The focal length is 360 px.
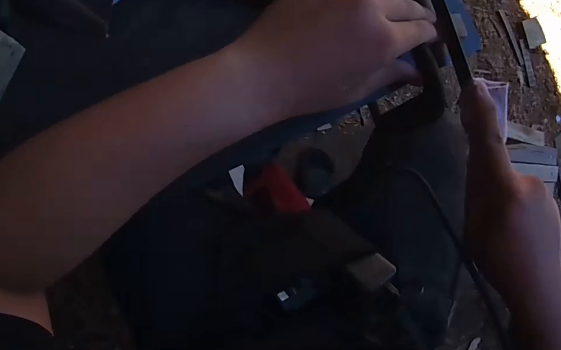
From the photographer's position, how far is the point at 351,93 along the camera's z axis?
21.9 centimetres

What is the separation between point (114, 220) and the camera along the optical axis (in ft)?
0.70

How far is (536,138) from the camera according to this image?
0.64m

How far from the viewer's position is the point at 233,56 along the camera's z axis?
19.8cm

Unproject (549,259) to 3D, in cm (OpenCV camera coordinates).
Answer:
(19.7, 7.2, 21.1)

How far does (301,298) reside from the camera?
37.9cm

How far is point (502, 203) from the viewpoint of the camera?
0.23m

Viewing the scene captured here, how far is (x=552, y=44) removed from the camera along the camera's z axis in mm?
1055

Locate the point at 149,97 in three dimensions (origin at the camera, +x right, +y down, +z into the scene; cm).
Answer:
(-7.7, -4.3, 19.9)

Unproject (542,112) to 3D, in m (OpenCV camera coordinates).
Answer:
(0.981, -0.205, 1.084)

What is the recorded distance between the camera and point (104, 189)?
0.21m

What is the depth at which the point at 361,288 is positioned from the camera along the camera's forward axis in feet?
1.24
